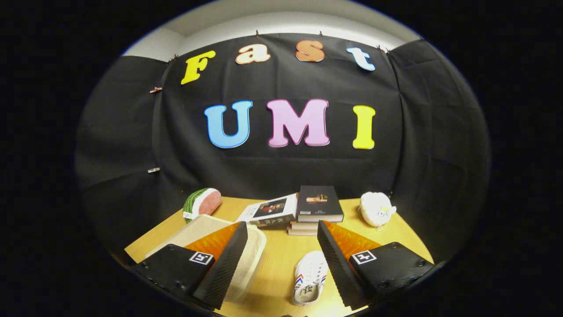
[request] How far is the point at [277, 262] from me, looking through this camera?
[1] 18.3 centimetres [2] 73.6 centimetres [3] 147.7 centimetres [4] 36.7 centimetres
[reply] [4]
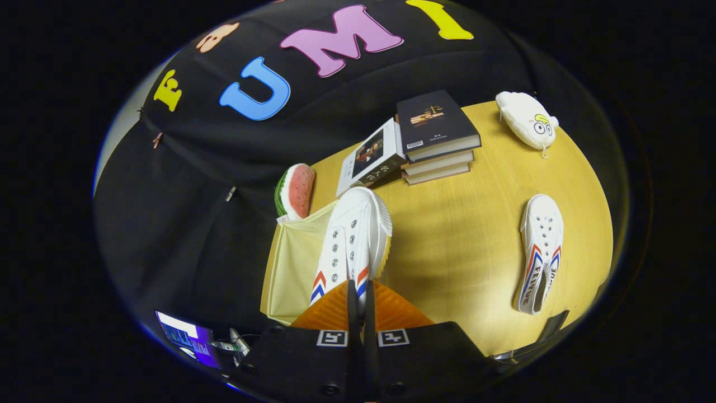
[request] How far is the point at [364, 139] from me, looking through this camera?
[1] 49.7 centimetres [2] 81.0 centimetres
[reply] [2]
